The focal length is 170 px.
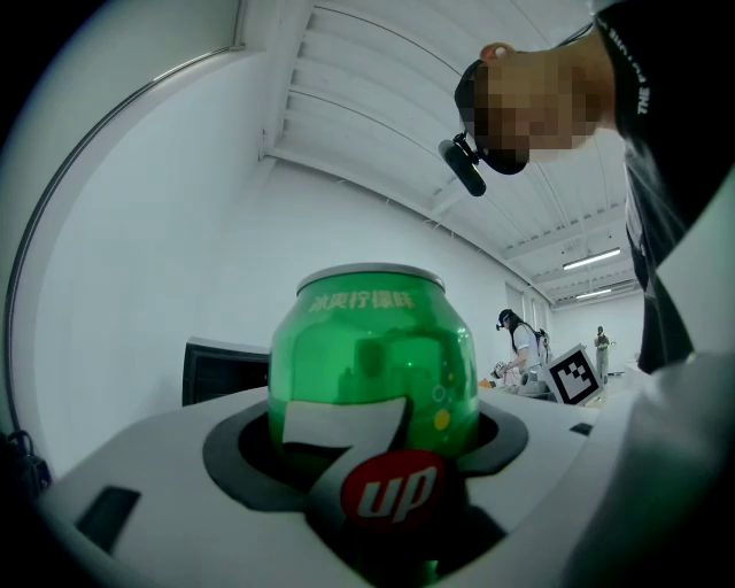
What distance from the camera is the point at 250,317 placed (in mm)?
1107

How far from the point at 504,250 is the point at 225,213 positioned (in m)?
3.892

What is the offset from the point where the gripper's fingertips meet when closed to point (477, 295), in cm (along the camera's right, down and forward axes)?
(156.9, -4.2, 216.2)

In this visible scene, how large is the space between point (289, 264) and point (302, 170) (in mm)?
1088

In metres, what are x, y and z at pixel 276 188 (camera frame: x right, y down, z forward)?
(-0.862, -0.999, 1.374)

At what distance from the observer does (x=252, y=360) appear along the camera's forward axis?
539 millimetres

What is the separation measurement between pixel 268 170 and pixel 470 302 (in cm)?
280.5

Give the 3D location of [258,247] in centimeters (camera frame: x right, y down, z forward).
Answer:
(-86.5, -37.8, 122.4)

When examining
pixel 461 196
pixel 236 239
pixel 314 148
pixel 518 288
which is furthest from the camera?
pixel 518 288

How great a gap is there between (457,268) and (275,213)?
7.330 feet

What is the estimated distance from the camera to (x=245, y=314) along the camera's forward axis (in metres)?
1.091

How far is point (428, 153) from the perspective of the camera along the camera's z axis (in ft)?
4.483

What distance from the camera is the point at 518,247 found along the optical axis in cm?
238.2

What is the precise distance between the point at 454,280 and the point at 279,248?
2.012 metres

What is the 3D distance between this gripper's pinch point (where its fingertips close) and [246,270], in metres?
1.412

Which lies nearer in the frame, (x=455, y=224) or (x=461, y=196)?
(x=461, y=196)

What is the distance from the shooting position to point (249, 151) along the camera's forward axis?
1014 mm

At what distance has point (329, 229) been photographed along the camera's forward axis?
1.523 m

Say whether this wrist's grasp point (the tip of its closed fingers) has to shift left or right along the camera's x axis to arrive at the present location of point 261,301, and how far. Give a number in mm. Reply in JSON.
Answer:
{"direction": "left", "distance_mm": 794}

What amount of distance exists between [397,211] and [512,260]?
233.1 centimetres

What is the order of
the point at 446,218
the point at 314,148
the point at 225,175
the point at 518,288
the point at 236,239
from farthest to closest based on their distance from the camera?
the point at 518,288 → the point at 446,218 → the point at 314,148 → the point at 236,239 → the point at 225,175

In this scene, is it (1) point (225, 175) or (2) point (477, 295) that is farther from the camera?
(2) point (477, 295)

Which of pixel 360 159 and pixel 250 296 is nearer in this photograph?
pixel 250 296

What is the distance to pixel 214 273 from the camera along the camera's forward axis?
3.349ft

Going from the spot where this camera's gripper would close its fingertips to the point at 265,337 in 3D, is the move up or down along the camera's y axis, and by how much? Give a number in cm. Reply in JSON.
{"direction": "down", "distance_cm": 25.1}

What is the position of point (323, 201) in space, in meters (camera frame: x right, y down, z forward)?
(-0.438, -0.918, 1.557)

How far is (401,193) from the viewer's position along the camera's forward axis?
1.758 metres
